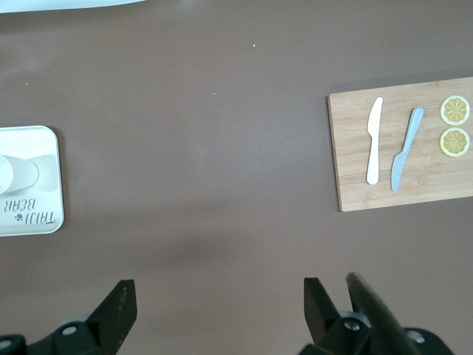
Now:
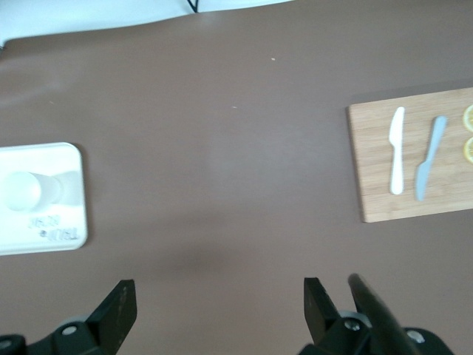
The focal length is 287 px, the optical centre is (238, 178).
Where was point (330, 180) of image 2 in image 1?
[308, 168]
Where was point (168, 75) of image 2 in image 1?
[147, 59]
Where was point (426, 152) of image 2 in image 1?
[402, 143]
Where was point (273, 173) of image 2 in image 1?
[252, 161]
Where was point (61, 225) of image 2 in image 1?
[37, 209]
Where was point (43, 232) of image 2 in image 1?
[19, 216]
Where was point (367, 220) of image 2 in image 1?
[343, 209]
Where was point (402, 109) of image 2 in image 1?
[380, 99]
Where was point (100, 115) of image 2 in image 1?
[77, 98]
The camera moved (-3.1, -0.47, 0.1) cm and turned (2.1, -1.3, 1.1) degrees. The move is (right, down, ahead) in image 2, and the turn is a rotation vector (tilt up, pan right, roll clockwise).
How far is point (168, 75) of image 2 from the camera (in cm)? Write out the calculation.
Match in image 1: (147, 59)
Lens distortion: small
With the camera's turn undone = (147, 59) rotated by (-2.1, 1.3, -1.1) degrees = (153, 74)
Parallax in x = 153 - 168 = -15 px
Pixels from centre = 153 - 238 = -85 px
Depth = (focal length * move right - pixels from centre * move ahead) / parallax = (287 * (-3.1) - (-85) * 0.1) / (-15) = (-889.7 - (-8.5)) / (-15) = -881.2 / (-15) = 58.7 cm
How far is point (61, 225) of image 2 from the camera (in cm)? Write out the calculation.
Match in image 1: (37, 209)
Lens distortion: small
With the camera's turn undone = (37, 209) rotated by (-2.1, 1.3, -1.1) degrees = (46, 223)
Parallax in x = 46 - 61 = -15 px
Pixels from centre = 46 - 238 = -192 px
Depth = (focal length * move right - pixels from centre * move ahead) / parallax = (287 * (-3.1) - (-192) * 0.1) / (-15) = (-889.7 - (-19.2)) / (-15) = -870.5 / (-15) = 58.0 cm
